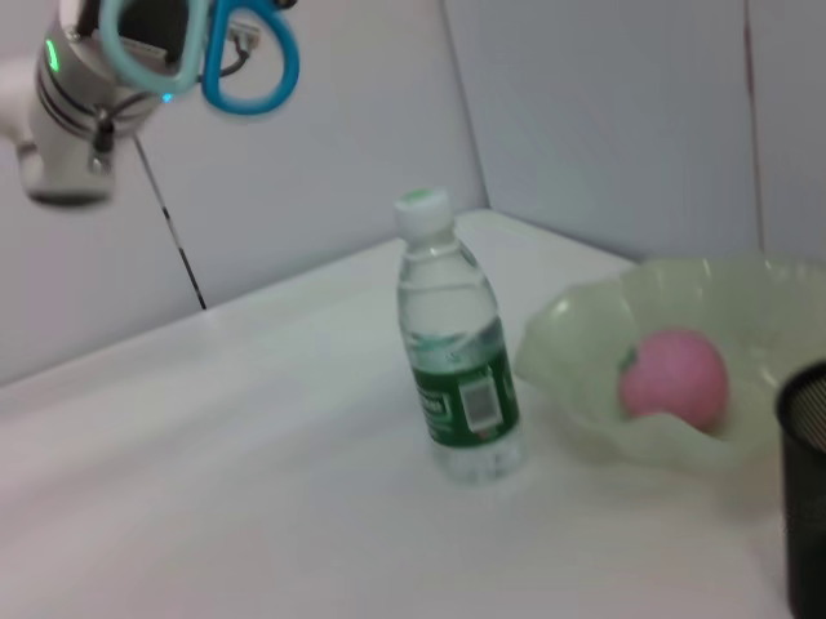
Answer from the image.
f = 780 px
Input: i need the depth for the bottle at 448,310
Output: about 439mm
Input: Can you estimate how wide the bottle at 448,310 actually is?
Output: about 57mm
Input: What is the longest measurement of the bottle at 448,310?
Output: about 179mm
